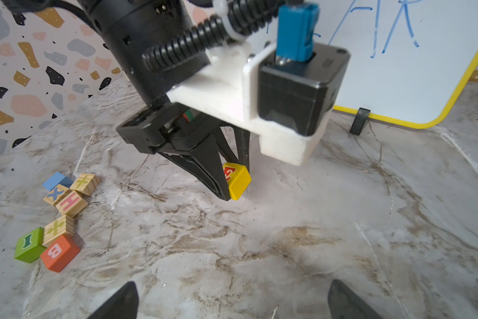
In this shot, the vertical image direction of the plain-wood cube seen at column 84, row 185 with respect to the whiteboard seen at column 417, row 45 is down.
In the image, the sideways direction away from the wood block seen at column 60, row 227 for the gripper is right.
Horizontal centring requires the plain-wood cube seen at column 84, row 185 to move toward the right.
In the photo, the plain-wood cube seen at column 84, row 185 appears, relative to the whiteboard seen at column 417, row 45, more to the left.
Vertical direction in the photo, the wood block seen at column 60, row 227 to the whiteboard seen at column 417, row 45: up.
